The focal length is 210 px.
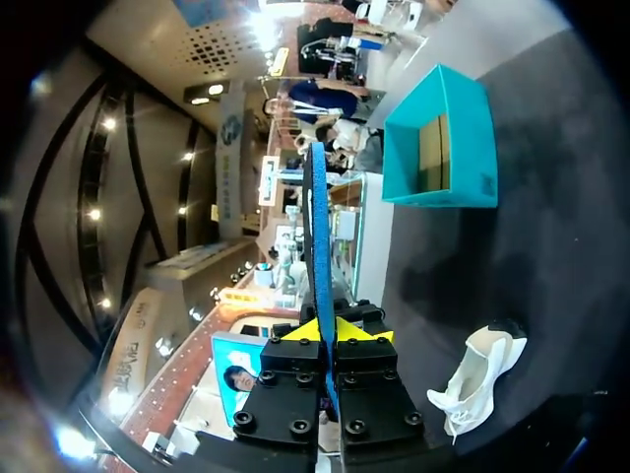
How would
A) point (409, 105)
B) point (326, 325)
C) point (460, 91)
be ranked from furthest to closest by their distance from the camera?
1. point (409, 105)
2. point (460, 91)
3. point (326, 325)

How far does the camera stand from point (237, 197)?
6.23 m

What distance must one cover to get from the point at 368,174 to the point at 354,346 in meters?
1.43

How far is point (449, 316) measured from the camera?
45.5 centimetres

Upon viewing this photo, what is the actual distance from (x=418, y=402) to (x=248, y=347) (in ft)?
4.24

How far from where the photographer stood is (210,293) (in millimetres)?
4966

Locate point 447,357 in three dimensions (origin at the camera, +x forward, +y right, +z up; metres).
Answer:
(0.421, 0.312, -0.303)

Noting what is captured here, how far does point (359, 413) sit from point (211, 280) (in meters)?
6.12

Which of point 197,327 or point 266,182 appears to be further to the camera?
point 266,182

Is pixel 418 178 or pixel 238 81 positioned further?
pixel 238 81

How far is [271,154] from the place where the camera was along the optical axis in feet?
20.07

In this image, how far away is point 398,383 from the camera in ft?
0.21

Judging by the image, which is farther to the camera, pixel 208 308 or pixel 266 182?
pixel 266 182

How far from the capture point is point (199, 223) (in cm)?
610.2

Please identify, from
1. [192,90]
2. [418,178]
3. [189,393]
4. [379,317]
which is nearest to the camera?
[379,317]

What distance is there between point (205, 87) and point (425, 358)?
7.60 meters

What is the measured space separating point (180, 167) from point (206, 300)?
399.7 centimetres

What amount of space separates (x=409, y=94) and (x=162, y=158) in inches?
249.32

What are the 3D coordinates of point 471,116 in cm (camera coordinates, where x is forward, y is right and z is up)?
(28.5, 28.3, 25.2)

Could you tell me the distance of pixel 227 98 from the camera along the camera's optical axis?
4669 millimetres

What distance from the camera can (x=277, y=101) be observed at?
1.57m

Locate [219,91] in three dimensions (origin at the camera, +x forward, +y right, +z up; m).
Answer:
(4.448, -3.415, 4.675)

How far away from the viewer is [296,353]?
0.256 feet
